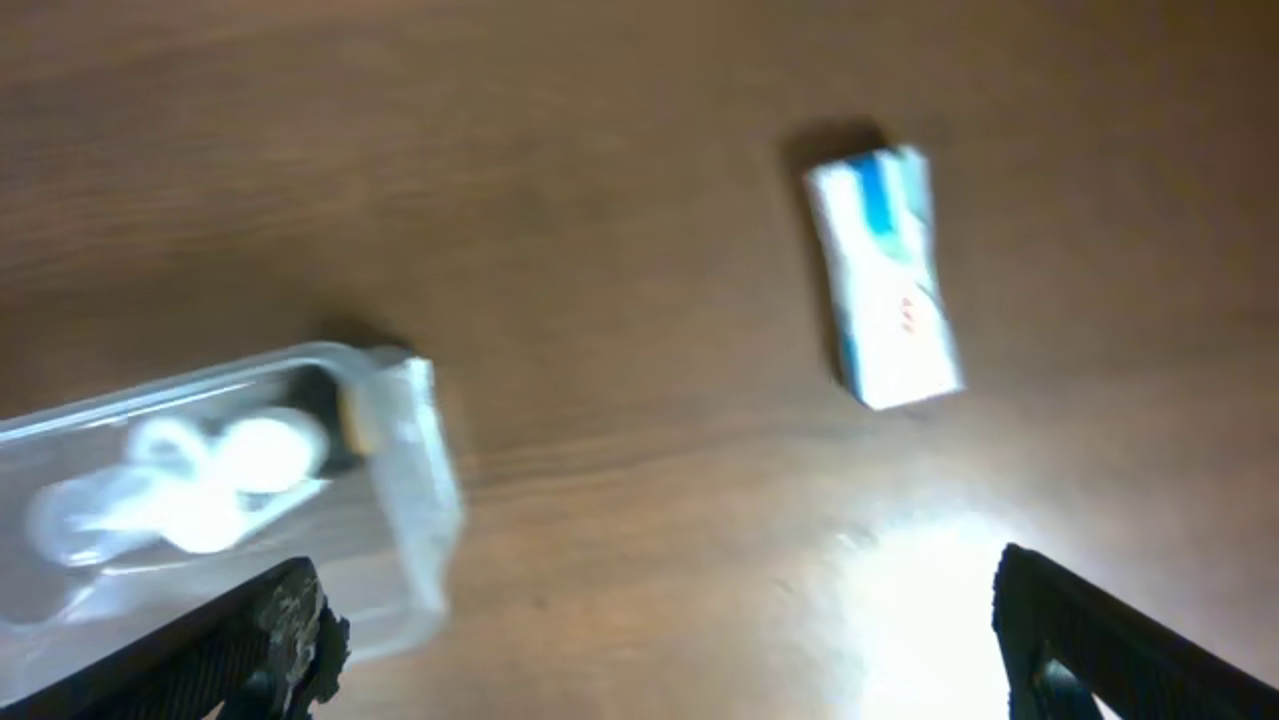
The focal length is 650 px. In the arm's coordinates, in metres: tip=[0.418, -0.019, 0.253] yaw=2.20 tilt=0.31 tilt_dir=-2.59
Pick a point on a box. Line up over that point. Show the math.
Box: pixel (886, 279)
Going straight down, the gripper lands at: (625, 365)
Offset right in the picture ≈ 0.126 m
Offset up in the picture ≈ 0.048 m
Picture right, in the arm's axes = (cos(yaw), sin(yaw)) = (cos(2.20), sin(2.20)) = (-0.589, 0.808)
Picture up, in the arm's axes = (-sin(yaw), cos(yaw)) = (-0.808, -0.589)
Move = offset right × picture right + offset up × picture up = 0.126 × (-0.589, 0.808) + 0.048 × (-0.808, -0.589) = (-0.113, 0.074) m
Goal = tip + move = (0.418, -0.019) + (-0.113, 0.074) = (0.305, 0.055) m
Length of the move = √((-0.113)² + 0.074²) = 0.135 m
Lined up before the move (within 0.02 m)? 0.135 ≥ 0.02, so no
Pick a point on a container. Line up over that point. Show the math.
Container: pixel (410, 471)
Going straight down, the gripper lands at: (625, 365)
Offset right in the picture ≈ -0.102 m
Offset up in the picture ≈ -0.043 m
Picture right, in the arm's axes = (cos(yaw), sin(yaw)) = (cos(2.20), sin(2.20)) = (-0.589, 0.808)
Picture up, in the arm's axes = (-sin(yaw), cos(yaw)) = (-0.808, -0.589)
Move = offset right × picture right + offset up × picture up = -0.102 × (-0.589, 0.808) + (-0.043) × (-0.808, -0.589) = (0.095, -0.057) m
Goal = tip + move = (0.418, -0.019) + (0.095, -0.057) = (0.513, -0.076) m
Length of the move = √(0.095² + (-0.057)²) = 0.111 m
Lined up before the move (within 0.02 m)? 0.111 ≥ 0.02, so no
